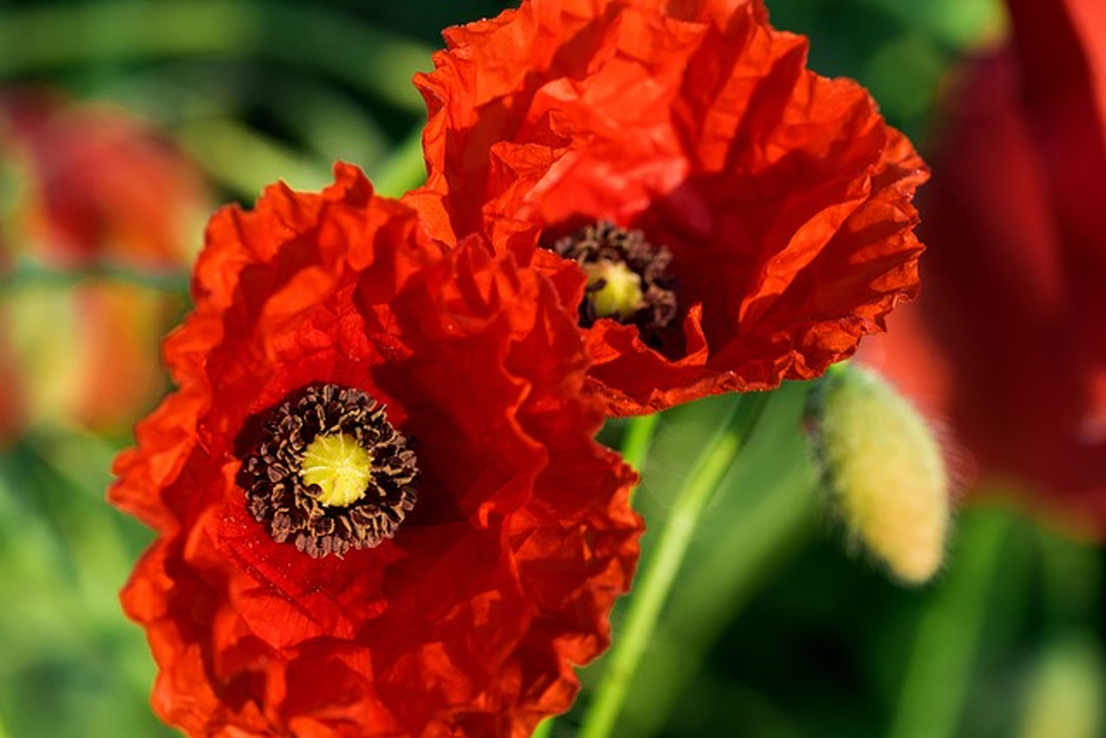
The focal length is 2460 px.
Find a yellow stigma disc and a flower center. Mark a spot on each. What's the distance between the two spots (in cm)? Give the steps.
Yellow stigma disc: at (337, 469), depth ≈ 29.5 cm
Flower center: at (329, 472), depth ≈ 29.4 cm
Difference across the image ≈ 0.1 cm
Depth difference = 29.5 − 29.4 = 0.1 cm
Total distance = √(difference across the image² + depth difference²) = √(0.1² + 0.1²) = 0.1 cm
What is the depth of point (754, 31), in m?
0.276
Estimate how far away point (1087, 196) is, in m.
0.389
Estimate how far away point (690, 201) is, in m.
0.306
